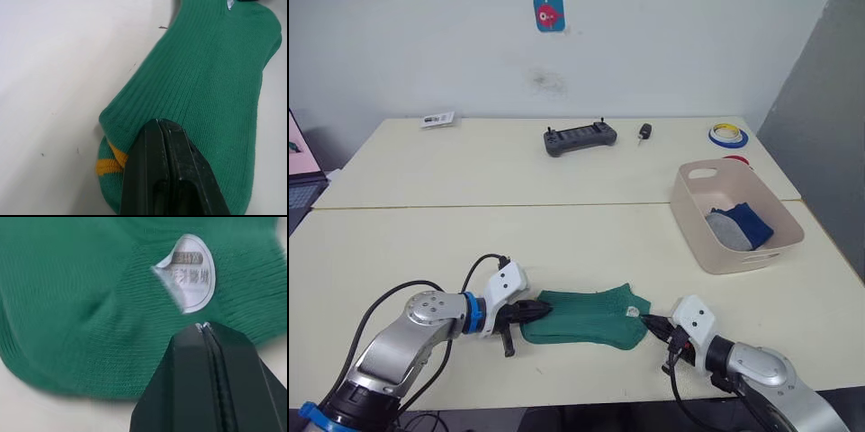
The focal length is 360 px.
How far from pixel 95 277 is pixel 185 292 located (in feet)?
0.098

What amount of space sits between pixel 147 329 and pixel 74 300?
25 mm

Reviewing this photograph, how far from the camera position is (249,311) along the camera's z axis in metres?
0.102

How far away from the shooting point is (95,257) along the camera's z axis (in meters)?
0.121

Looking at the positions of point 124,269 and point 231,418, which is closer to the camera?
point 231,418

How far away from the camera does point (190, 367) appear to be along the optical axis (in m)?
0.070

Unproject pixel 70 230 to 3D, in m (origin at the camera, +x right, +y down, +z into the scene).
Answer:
(-0.026, -0.033, 0.128)

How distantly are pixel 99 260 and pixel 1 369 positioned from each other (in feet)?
0.154

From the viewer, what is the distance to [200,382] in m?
0.066

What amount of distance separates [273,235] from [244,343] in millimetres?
52

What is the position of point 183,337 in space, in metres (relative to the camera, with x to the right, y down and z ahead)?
(0.009, 0.003, 0.079)

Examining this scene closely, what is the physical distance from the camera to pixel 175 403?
0.063 meters

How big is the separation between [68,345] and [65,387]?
0.012 metres

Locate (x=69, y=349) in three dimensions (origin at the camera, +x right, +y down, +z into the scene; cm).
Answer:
(-2.1, 0.7, 10.6)

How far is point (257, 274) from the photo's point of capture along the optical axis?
0.342ft

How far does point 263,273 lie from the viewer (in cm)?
10.4

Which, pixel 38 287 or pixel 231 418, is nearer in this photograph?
pixel 231 418

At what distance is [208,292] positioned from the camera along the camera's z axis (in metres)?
0.108

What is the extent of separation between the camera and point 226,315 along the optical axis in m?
0.104

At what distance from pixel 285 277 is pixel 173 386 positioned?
0.058 m
